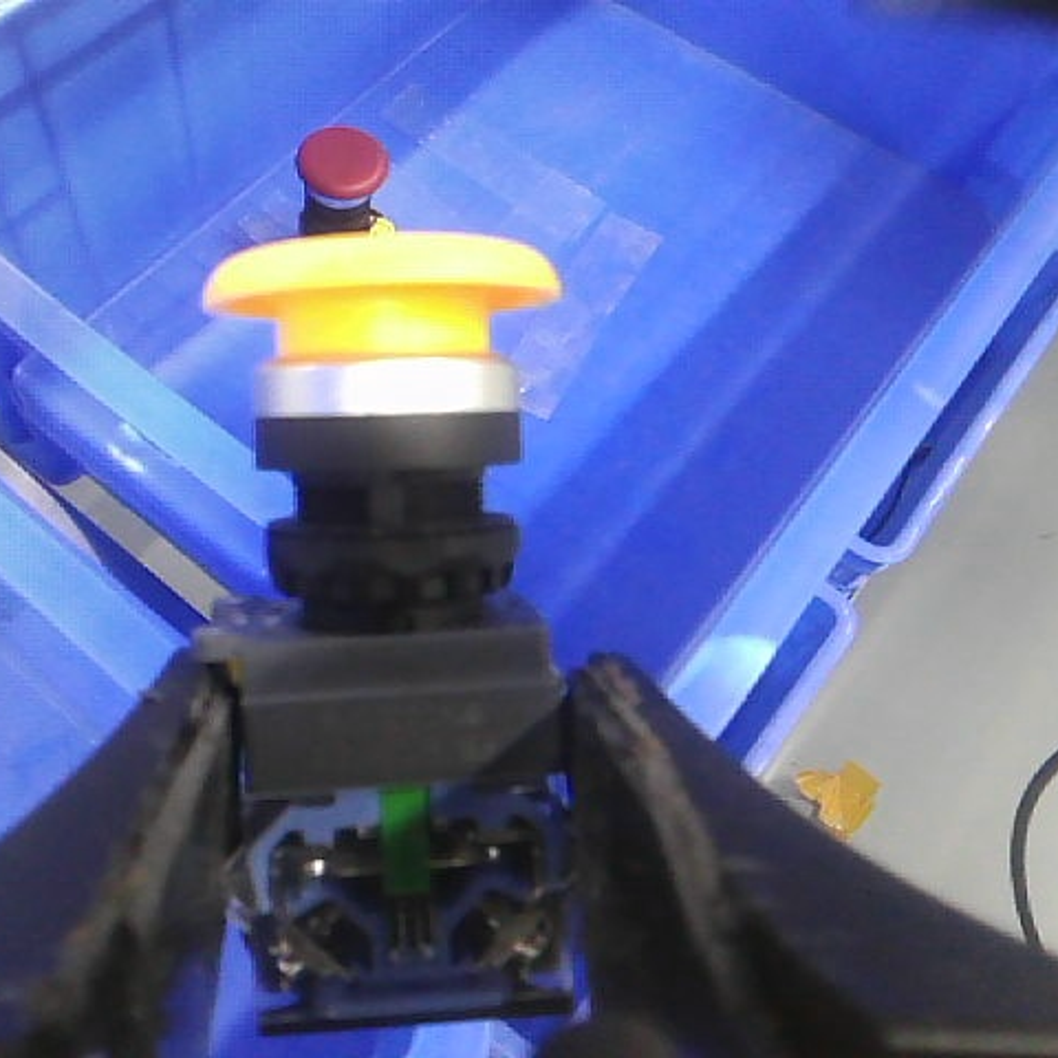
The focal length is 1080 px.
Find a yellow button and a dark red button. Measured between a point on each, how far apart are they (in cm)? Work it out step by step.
Yellow button: at (402, 292), depth: about 10.5 cm
Dark red button: at (342, 164), depth: about 45.1 cm
Offset across the image: about 11.5 cm
Depth offset = 45.1 - 10.5 = 34.6 cm
Distance = sqrt(offset across the image^2 + depth offset^2) = sqrt(11.5^2 + 34.6^2) = 36.5 cm
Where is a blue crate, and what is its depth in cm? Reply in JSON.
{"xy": [799, 203], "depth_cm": 54.9}
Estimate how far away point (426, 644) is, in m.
0.10
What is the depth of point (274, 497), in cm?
27.7
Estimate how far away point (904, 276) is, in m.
0.53
